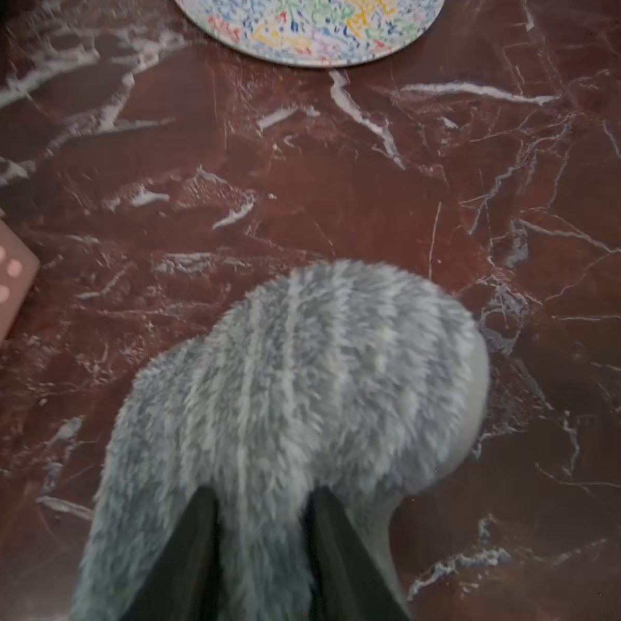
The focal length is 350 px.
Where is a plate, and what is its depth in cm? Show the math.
Location: (298, 33)
Edges: (207, 33), (423, 33)
Size in the image = 423 - 207 = 216 px
Real size: about 18.1 cm
Distance from the camera = focal length * real size / size in the image = 350 * 18.1 / 216 = 29.3 cm
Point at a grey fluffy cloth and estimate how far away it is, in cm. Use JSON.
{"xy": [264, 412], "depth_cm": 8.6}
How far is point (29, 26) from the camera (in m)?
0.290
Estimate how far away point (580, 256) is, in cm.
25.2
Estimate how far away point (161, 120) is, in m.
0.267
